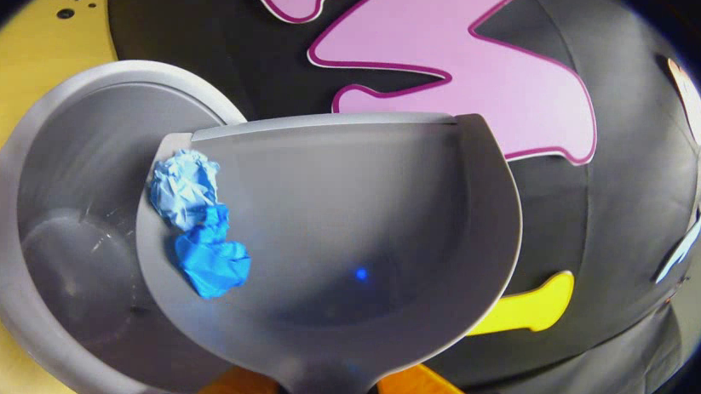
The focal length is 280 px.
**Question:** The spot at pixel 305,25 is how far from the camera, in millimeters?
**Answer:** 208 mm.

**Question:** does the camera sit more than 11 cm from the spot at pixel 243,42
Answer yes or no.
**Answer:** Yes.

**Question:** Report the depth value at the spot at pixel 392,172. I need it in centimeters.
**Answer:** 15.5 cm.

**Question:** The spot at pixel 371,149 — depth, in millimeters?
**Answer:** 157 mm.

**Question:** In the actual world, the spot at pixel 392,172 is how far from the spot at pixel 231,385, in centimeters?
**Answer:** 14.5 cm.

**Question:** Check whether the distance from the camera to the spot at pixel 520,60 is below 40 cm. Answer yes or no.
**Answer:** Yes.

